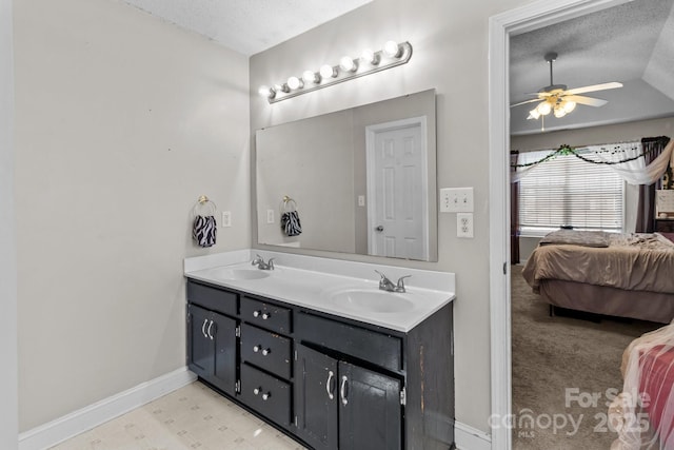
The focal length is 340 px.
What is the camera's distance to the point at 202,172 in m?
2.44

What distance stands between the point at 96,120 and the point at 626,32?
408 cm

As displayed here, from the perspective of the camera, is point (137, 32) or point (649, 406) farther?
point (137, 32)

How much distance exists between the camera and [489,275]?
1662 mm

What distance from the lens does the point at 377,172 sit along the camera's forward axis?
205 cm

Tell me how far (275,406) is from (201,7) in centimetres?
233

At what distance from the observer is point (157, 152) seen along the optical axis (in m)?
2.20

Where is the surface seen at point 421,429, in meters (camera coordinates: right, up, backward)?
(0.36, -0.86, -1.45)

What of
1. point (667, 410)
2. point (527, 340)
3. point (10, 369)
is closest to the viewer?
point (10, 369)

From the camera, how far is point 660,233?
447 cm

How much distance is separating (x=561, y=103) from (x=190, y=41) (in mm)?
3594

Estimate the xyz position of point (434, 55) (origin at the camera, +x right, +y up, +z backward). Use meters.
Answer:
(0.51, 0.89, -1.80)

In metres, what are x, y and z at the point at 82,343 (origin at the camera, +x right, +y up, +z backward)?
(-1.42, -0.66, -1.91)

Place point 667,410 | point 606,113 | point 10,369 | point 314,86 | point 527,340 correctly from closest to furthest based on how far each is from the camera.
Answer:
point 10,369
point 667,410
point 314,86
point 527,340
point 606,113

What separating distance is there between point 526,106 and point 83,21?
542 centimetres

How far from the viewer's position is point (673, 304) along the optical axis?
3.02 meters

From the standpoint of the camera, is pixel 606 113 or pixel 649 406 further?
pixel 606 113

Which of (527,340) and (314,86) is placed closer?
(314,86)

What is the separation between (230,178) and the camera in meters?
2.62

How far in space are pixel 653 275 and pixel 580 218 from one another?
9.43 feet

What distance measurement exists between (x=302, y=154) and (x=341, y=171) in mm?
382

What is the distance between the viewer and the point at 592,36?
3.00m

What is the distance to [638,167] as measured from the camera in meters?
4.95
